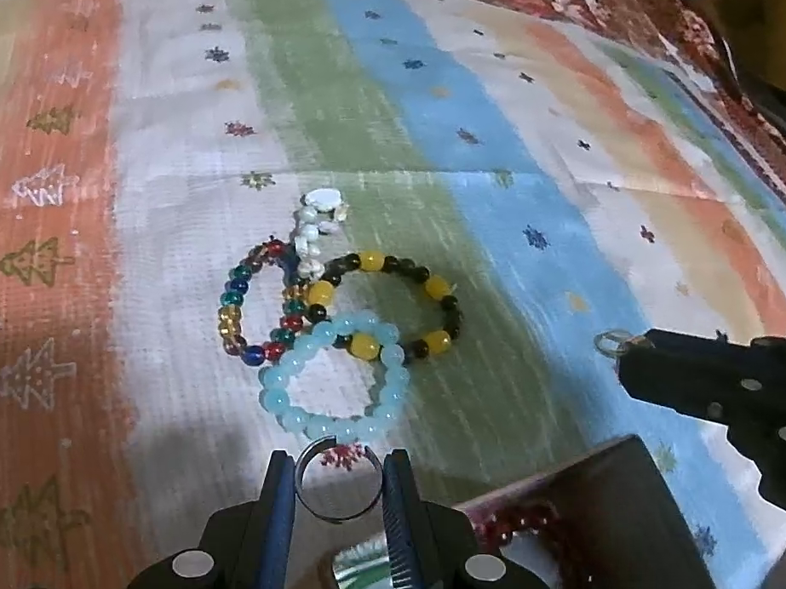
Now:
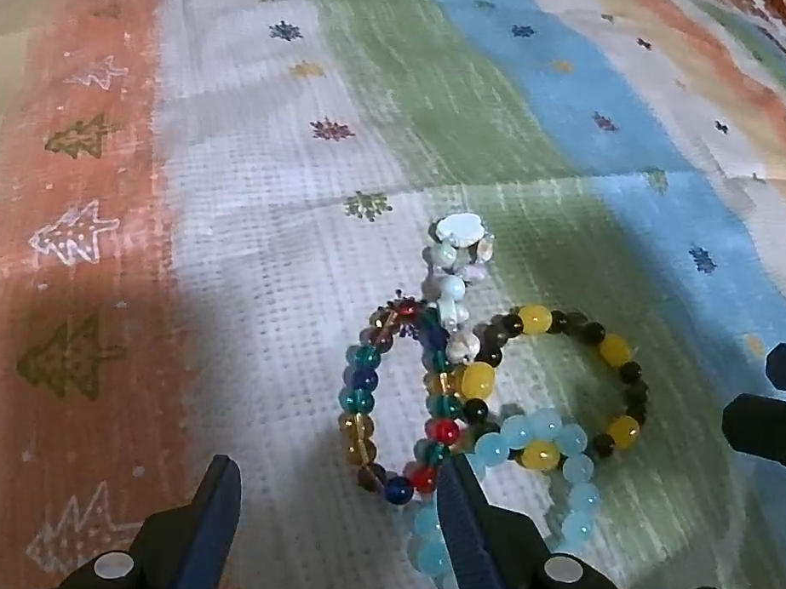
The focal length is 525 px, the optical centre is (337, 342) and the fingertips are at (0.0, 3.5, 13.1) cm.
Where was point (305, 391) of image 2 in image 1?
[196, 293]
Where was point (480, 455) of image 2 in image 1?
[315, 337]
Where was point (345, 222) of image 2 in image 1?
[239, 190]
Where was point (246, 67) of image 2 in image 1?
[182, 79]
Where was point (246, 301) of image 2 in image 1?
[162, 236]
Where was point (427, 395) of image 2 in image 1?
[283, 301]
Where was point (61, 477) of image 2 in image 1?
[21, 336]
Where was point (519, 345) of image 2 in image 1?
[358, 277]
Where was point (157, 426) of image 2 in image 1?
[92, 305]
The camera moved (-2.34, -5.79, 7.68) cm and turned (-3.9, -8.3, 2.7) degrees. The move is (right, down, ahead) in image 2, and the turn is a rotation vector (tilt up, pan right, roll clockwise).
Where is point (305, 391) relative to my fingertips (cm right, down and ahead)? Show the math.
Same point in image 1: (196, 293)
Lens distortion: small
With the camera's turn undone = (196, 293) rotated by (3.9, 8.3, -2.7) degrees = (271, 263)
Parallax in y = 263 - 391 = -128 px
Pixels from centre = 263 - 342 = -79 px
Depth = (focal length × move down - pixels from centre × move ahead) / parallax = (525 × (-5.79) - (-79) × 7.68) / (-128) = (-3039.75 - (-606.72)) / (-128) = -2433.03 / (-128) = 19.0 cm
Right of the camera = (x - centre x) × depth / focal length = (305 - 337) × 19.0 / 525 = -1.2 cm
Down from the camera = (y - centre y) × depth / focal length = (391 - 342) × 19.0 / 525 = 1.8 cm
From the fingertips = (right, down, depth) - fingertips = (-1.2, 1.8, 19.0) - (0.0, 3.5, 13.1) = (-1.2, -1.7, 5.9) cm
Would closing now pinch that exact spot? no
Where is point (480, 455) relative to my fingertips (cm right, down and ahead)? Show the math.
Same point in image 1: (315, 337)
Lens distortion: small
With the camera's turn undone = (315, 337) rotated by (3.9, 8.3, -2.7) degrees = (390, 300)
Parallax in y = 300 - 455 = -155 px
Pixels from centre = 300 - 342 = -42 px
Depth = (focal length × move down - pixels from centre × move ahead) / parallax = (525 × (-5.79) - (-42) × 7.68) / (-155) = (-3039.75 - (-322.56)) / (-155) = -2717.19 / (-155) = 17.5 cm
Right of the camera ≈ 5.0 cm
Down from the camera ≈ 4.0 cm
From the fingertips = (right, down, depth) - fingertips = (5.0, 4.0, 17.5) - (0.0, 3.5, 13.1) = (5.0, 0.5, 4.4) cm
Would closing now pinch that exact spot? no
